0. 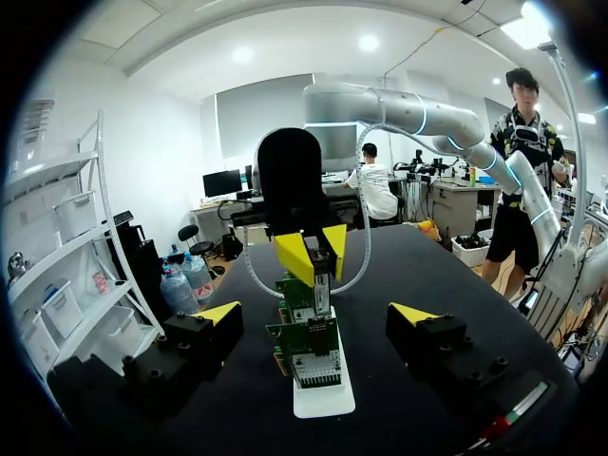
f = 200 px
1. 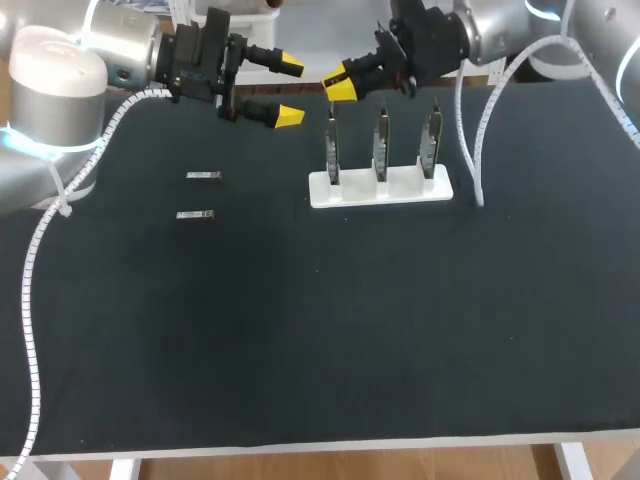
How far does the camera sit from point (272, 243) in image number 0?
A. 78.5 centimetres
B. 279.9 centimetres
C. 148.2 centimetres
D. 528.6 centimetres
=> A
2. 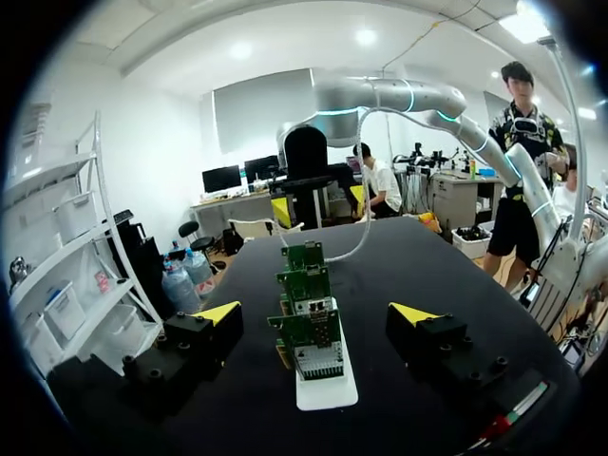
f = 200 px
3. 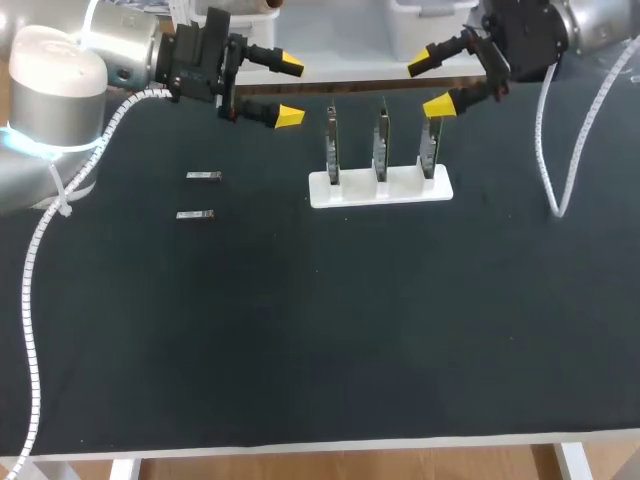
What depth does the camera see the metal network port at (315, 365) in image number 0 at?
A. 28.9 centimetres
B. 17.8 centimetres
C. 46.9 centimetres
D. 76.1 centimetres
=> B
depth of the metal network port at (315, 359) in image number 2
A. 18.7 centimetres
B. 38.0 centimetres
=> A
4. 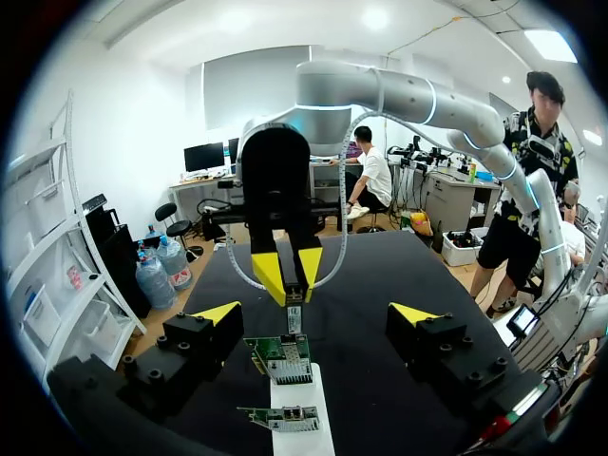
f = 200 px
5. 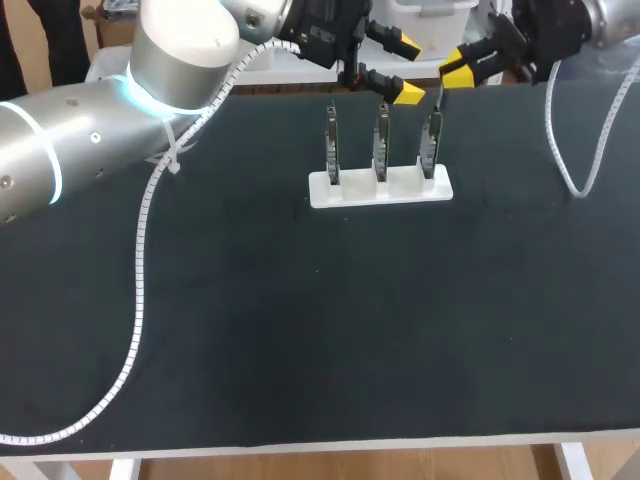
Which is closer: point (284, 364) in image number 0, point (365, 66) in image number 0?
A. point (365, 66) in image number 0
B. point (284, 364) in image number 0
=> B
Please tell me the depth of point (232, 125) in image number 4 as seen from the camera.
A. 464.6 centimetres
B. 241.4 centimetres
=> B
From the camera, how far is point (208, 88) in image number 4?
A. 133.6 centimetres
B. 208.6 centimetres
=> B
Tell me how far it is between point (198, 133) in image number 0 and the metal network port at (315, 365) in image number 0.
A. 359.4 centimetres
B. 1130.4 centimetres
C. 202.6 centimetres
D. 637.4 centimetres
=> A
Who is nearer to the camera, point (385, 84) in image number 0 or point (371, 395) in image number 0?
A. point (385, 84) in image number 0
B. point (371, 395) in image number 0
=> B
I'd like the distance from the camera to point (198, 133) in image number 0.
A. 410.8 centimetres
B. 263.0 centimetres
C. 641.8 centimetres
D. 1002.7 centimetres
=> B
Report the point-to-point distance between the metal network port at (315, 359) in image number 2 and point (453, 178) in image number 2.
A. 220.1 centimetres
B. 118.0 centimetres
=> A
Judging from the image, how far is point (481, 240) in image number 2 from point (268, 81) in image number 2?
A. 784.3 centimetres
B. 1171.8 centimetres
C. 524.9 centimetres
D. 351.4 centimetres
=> D
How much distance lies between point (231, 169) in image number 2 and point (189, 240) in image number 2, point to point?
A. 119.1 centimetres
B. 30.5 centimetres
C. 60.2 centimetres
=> A
